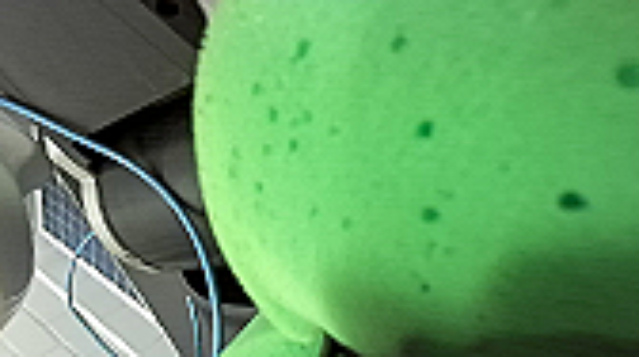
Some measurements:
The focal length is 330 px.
[request] distance from point x=150, y=36 to point x=112, y=180? [centimeters]
[reply] The real-world distance between point x=150, y=36 and point x=112, y=180 is approximately 11.4 centimeters.
[request] Would you say point x=150, y=36 is behind point x=157, y=127, depth-wise, from the camera's view?
[reply] No
[request] Range to point x=28, y=157? [centimeters]
[reply] Point x=28, y=157 appears at a camera distance of 65.1 centimeters.
